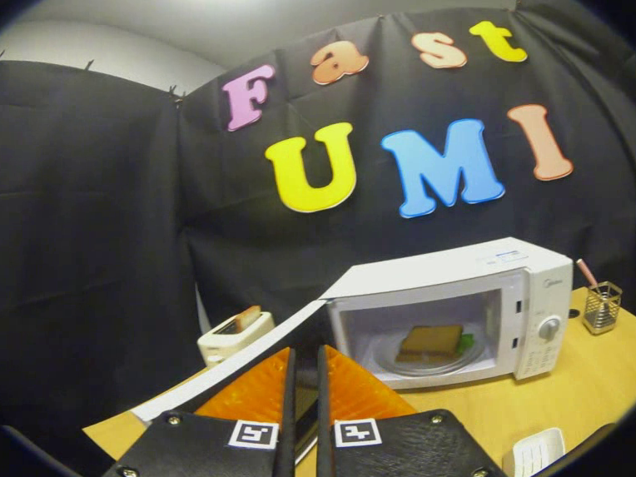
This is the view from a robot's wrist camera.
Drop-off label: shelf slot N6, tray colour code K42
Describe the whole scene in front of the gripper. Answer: A gripper with orange fingers faces a wooden-coloured table holding an open white microwave with food inside, a toaster and a wire mesh holder. Behind the table hangs a black backdrop decorated with large colourful letters.
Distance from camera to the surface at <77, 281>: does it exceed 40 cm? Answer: Yep
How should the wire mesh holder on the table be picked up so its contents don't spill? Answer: Keep it upright and grip gently.
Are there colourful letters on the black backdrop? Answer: Yes, colourful letters are attached to the black backdrop.
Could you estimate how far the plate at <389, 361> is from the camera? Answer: 47.9 cm
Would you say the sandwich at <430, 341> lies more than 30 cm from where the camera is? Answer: Yep
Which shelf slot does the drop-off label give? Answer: Slot N6
